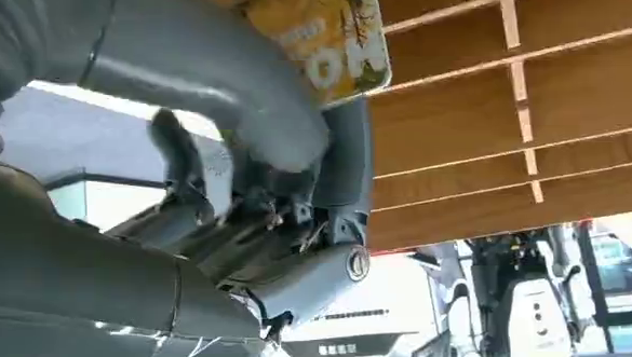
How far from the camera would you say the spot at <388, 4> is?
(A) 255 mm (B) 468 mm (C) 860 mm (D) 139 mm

(D)

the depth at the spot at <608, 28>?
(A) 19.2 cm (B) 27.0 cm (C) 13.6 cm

(C)

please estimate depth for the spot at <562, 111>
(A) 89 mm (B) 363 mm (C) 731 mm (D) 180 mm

(D)

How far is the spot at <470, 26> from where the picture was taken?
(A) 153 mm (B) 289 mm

(A)

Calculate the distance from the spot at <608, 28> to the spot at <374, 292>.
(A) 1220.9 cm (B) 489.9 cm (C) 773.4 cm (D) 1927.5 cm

(C)

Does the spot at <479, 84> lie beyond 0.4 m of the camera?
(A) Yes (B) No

(B)

